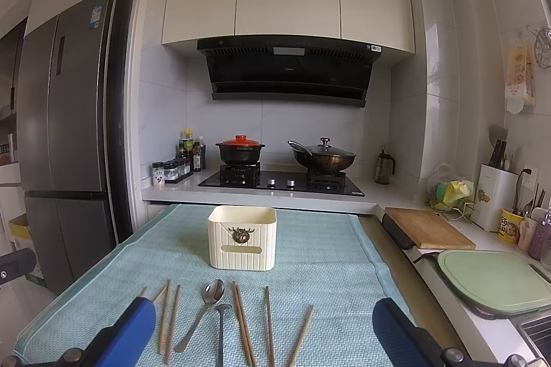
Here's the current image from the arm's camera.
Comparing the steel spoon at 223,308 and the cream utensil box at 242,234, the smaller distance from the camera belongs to the steel spoon.
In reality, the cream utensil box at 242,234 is 156 mm wide.
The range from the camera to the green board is 422 mm.
